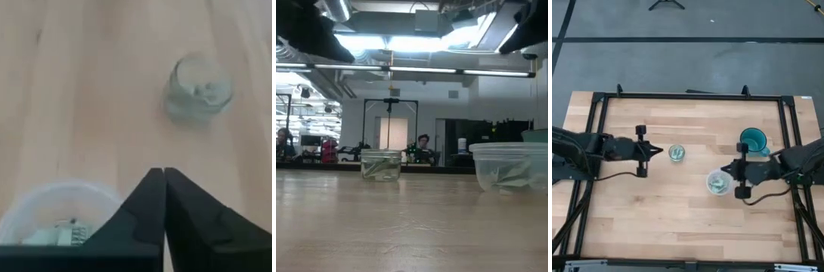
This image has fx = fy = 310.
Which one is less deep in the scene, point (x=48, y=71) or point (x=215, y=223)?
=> The closer one is point (x=215, y=223).
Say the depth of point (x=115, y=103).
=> It's 34.4 cm away.
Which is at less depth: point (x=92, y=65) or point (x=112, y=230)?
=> Pretty sure it's point (x=112, y=230).
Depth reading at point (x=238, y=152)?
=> Approximately 36.5 cm.
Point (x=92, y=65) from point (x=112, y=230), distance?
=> About 31.9 cm, straight-line.
